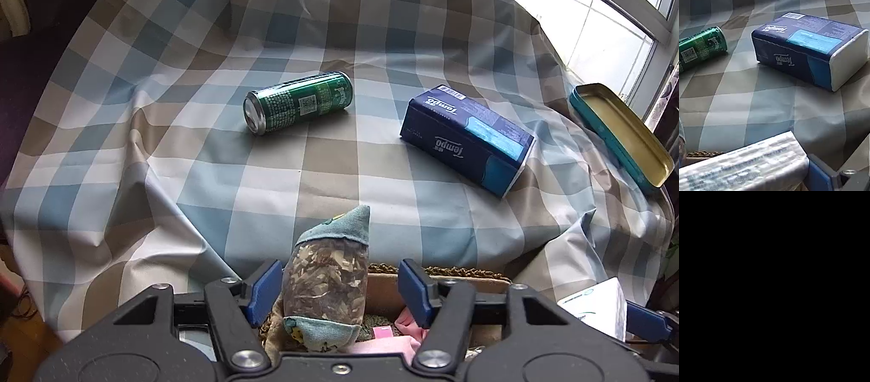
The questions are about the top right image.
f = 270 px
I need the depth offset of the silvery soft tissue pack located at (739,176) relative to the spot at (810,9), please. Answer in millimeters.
-511 mm
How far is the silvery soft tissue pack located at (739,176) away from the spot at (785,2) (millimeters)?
617 mm
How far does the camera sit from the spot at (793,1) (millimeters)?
669 mm
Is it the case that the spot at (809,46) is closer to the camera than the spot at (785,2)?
yes
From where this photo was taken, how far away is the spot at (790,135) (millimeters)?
140 mm
